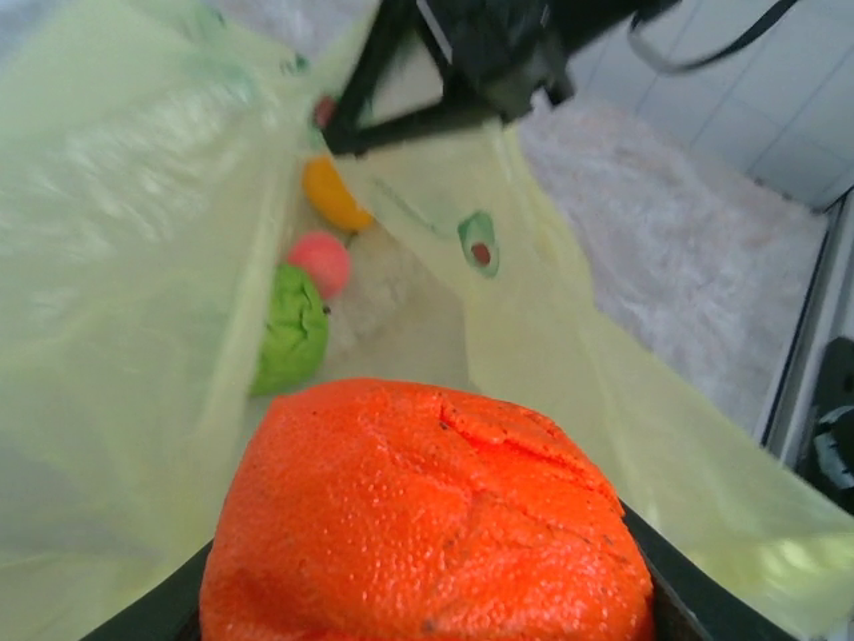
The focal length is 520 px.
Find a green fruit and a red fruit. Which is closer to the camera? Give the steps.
Green fruit: at (291, 330), depth ≈ 27.3 cm
Red fruit: at (320, 262), depth ≈ 32.5 cm
Depths: 27.3 < 32.5
Answer: green fruit
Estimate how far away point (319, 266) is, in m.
0.325
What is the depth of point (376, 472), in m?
0.068
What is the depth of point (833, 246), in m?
0.467
